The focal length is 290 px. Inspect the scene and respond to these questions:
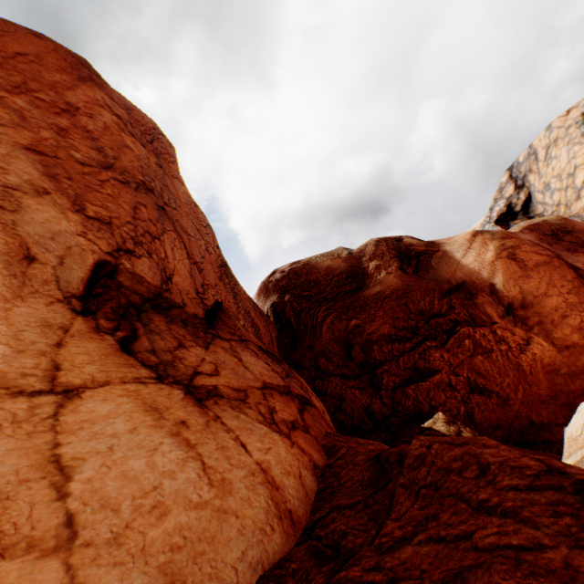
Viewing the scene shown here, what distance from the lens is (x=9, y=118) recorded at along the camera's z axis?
19.7 feet

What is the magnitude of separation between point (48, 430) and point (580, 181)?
29034 mm

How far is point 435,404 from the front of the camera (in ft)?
42.0

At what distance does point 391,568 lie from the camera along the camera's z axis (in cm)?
216

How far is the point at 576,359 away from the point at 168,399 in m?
15.1

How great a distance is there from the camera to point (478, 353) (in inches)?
492

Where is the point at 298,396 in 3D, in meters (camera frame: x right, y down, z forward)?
(0.15, 2.35, 6.57)

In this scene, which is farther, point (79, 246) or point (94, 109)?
point (94, 109)

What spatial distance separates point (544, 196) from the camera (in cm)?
2366

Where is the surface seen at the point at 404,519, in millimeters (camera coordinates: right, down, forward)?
(971, 1961, 2516)

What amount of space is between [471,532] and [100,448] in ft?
11.4

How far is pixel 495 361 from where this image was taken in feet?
40.2

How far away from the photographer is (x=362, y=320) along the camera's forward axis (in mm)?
14922

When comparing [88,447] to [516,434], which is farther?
[516,434]

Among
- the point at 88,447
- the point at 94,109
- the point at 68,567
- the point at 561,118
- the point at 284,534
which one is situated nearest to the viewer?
the point at 68,567

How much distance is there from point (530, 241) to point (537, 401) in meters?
7.47

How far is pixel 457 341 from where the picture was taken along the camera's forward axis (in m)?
12.9

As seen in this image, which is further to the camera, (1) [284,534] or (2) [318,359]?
(2) [318,359]

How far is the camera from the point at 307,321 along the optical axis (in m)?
16.3

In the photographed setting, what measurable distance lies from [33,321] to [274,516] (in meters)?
4.02

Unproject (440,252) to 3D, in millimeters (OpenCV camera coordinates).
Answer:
(8058, -2157, 15867)

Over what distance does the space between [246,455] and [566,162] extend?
29042 millimetres

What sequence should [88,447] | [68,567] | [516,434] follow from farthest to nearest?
[516,434]
[88,447]
[68,567]
